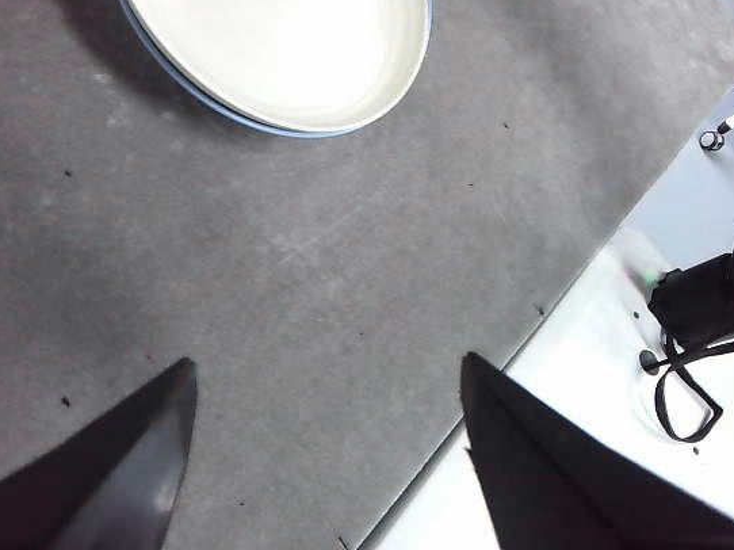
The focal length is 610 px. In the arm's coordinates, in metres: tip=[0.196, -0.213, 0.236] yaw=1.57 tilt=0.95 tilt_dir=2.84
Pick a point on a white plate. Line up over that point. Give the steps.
White plate: at (282, 10)
Spot straight below the gripper: (159, 501)
Gap right in the image ≈ 0.028 m
Gap up in the image ≈ 0.284 m
Image right, in the arm's axes = (cos(yaw), sin(yaw)) = (cos(1.57), sin(1.57)) = (0.001, 1.000)
Image up, in the arm's axes = (-sin(yaw), cos(yaw)) = (-1.000, 0.001)
Move = gap right · image right + gap up · image up = 0.028 · (0.001, 1.000) + 0.284 · (-1.000, 0.001) = (-0.284, 0.028) m
Goal = tip + move = (0.196, -0.213) + (-0.284, 0.028) = (-0.088, -0.185) m
Distance to move = √((-0.284)² + 0.028²) = 0.285 m
Lined up already (within 0.02 m)? 0.285 ≥ 0.02, so no
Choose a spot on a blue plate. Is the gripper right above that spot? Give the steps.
Blue plate: at (194, 91)
Spot straight below the gripper: (159, 501)
Gap right in the image ≈ -0.019 m (measured parallel to the ground, though from here the point appears right of the landing spot)
Gap up in the image ≈ 0.200 m
Image right, in the arm's axes = (cos(yaw), sin(yaw)) = (cos(1.57), sin(1.57)) = (0.001, 1.000)
Image up, in the arm's axes = (-sin(yaw), cos(yaw)) = (-1.000, 0.001)
Move = gap right · image right + gap up · image up = -0.019 · (0.001, 1.000) + 0.200 · (-1.000, 0.001) = (-0.200, -0.019) m
Goal = tip + move = (0.196, -0.213) + (-0.200, -0.019) = (-0.004, -0.232) m
Distance to move = √((-0.200)² + (-0.019)²) = 0.201 m
Lined up (within 0.02 m)? 0.201 ≥ 0.02, so no
